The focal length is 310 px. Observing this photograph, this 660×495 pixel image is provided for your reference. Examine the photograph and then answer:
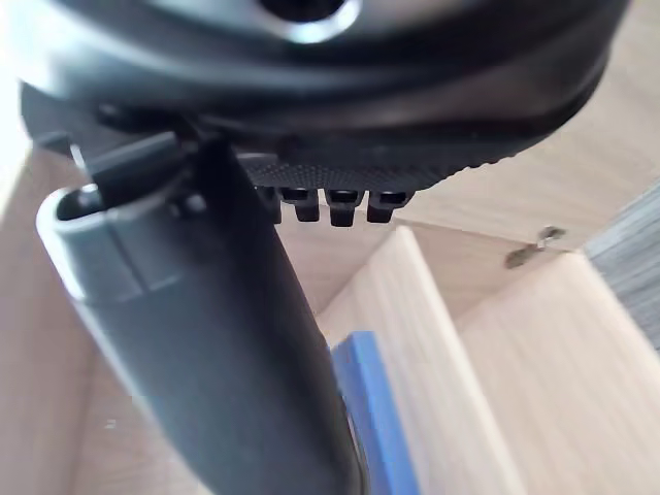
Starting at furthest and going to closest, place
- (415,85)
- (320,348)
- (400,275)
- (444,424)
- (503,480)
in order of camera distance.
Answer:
(400,275) > (444,424) > (503,480) > (320,348) > (415,85)

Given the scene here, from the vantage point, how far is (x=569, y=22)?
44mm

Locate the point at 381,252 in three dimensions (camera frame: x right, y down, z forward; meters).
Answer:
(0.064, 0.001, 0.453)

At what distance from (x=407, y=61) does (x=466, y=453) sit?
0.374 metres

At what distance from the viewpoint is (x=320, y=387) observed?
0.073m

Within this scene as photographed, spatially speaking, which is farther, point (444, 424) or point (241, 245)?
point (444, 424)

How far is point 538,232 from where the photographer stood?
1.574 feet

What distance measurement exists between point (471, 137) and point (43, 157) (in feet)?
1.056

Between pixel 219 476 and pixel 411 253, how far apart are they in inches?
14.02

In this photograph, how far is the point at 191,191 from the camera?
51mm

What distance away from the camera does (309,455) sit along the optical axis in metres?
0.071

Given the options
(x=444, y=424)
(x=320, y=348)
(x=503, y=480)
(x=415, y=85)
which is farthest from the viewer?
(x=444, y=424)

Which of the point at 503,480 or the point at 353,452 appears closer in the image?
the point at 353,452

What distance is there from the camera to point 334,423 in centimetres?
7.8

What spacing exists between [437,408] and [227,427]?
13.84 inches

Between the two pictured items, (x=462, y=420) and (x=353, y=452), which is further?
(x=462, y=420)

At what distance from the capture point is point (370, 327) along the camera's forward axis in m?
0.474

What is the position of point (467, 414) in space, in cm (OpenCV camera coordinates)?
(13.3, 16.6, 31.6)

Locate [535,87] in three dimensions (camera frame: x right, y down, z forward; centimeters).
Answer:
(3.4, -2.8, 5.3)

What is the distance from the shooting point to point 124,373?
5.7 cm

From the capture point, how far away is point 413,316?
393mm

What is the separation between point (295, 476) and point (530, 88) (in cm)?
9.2

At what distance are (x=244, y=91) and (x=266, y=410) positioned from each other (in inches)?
2.35
